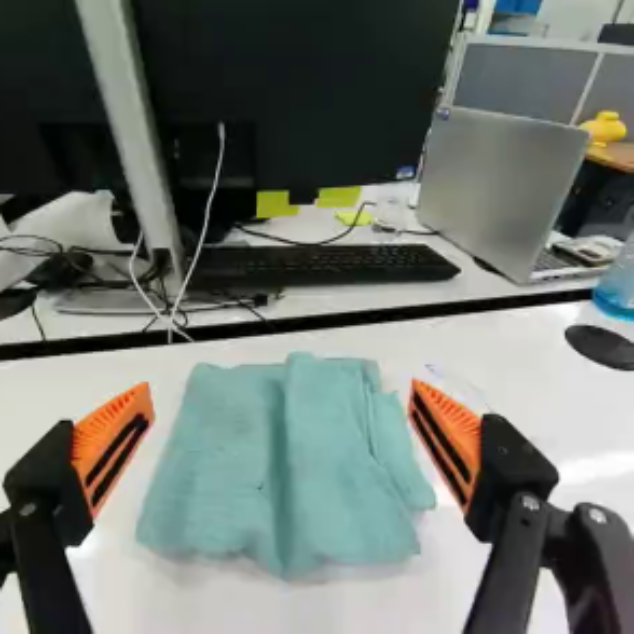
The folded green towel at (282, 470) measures 23.4 centimetres across.
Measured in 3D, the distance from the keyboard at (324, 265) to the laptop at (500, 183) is 31.7 centimetres.
